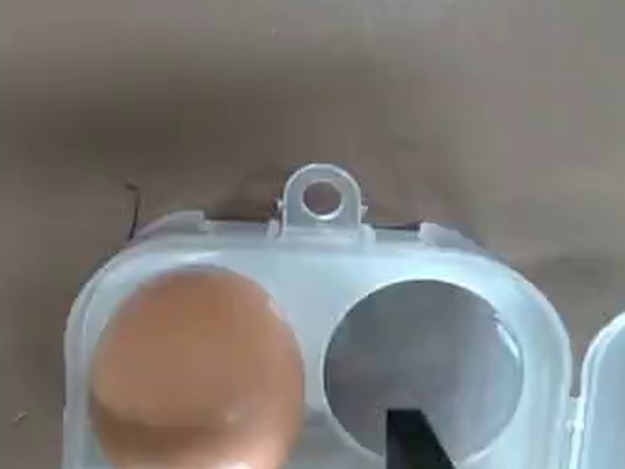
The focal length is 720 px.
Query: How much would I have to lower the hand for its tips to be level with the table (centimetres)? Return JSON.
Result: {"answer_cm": 2.4}
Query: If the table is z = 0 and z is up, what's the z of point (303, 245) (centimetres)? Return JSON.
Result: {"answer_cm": 2.8}
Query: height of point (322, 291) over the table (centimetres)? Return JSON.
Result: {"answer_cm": 2.9}
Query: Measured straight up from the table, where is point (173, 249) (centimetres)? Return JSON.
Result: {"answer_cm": 2.8}
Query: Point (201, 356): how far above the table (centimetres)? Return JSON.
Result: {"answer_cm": 4.4}
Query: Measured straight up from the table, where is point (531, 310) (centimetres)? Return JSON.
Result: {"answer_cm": 3.1}
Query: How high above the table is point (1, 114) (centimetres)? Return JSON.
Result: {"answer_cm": 0.0}
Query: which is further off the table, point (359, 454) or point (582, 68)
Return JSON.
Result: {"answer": "point (359, 454)"}
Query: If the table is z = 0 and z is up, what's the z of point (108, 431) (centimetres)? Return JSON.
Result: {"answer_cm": 4.7}
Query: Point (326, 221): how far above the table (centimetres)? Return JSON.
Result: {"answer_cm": 2.9}
